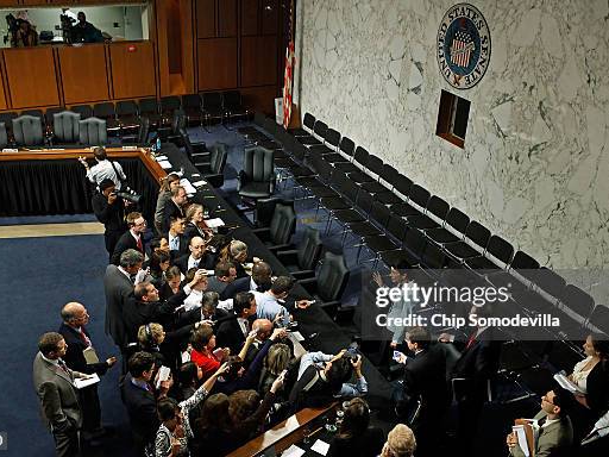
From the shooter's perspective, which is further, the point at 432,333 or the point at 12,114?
the point at 12,114

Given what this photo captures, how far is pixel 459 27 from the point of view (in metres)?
9.41

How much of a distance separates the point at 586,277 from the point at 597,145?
1618 millimetres

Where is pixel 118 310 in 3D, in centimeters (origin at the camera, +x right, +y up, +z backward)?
(-184, -80, -647)

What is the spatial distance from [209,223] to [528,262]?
13.5 ft

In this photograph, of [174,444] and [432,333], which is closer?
[174,444]

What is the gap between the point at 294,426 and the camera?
5160 mm

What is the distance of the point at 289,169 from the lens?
37.2 feet

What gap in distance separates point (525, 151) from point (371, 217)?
8.19 ft

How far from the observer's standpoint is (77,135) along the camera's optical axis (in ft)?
40.5

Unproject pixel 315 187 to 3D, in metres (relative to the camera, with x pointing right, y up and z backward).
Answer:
(0.18, 0.67, -10.72)

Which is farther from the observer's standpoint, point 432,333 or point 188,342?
point 432,333

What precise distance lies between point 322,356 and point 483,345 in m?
1.60

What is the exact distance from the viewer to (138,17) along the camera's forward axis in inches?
568

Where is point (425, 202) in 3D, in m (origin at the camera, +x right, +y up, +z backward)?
(1.80, 0.38, -9.84)

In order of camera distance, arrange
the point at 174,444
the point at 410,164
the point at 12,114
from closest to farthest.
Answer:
the point at 174,444, the point at 410,164, the point at 12,114

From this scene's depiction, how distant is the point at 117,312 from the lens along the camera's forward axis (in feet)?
21.3

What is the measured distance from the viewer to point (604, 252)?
7709mm

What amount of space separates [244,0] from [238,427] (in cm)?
1156

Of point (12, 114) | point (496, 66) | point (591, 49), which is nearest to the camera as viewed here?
point (591, 49)

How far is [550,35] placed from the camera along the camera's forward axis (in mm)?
7988

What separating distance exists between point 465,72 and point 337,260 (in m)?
3.72

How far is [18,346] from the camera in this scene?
756 cm
